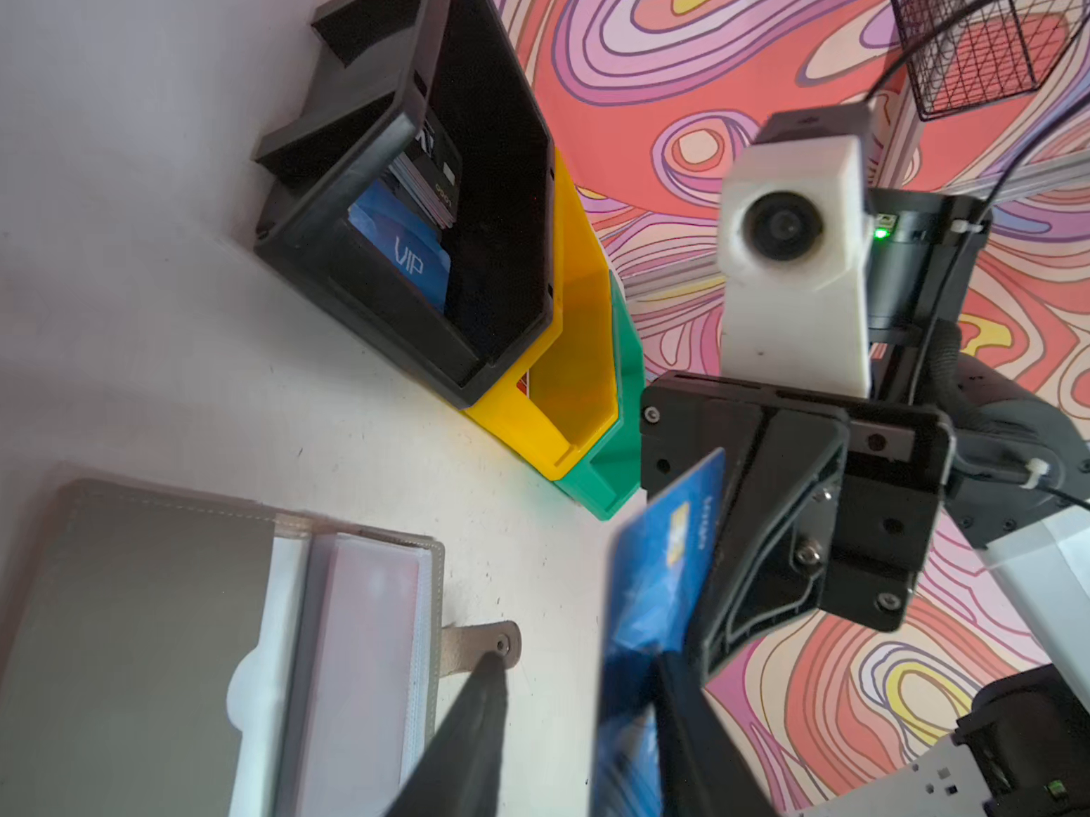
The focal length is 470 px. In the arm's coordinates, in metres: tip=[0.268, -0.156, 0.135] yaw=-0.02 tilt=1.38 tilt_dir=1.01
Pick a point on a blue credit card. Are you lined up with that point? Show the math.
Blue credit card: at (386, 221)
Going straight down, the gripper lands at: (160, 696)
Error right in the image ≈ 0.010 m
Error up in the image ≈ 0.188 m
Image right, in the arm's axes = (cos(yaw), sin(yaw)) = (cos(-0.02), sin(-0.02)) = (1.000, -0.020)
Image up, in the arm's axes = (-sin(yaw), cos(yaw)) = (0.020, 1.000)
Move = error right × image right + error up × image up = 0.010 × (1.000, -0.020) + 0.188 × (0.020, 1.000) = (0.014, 0.188) m
Target = tip + move = (0.268, -0.156) + (0.014, 0.188) = (0.282, 0.032) m
Length of the move = √(0.014² + 0.188²) = 0.189 m
Lined up (within 0.02 m)? 0.189 ≥ 0.02, so no
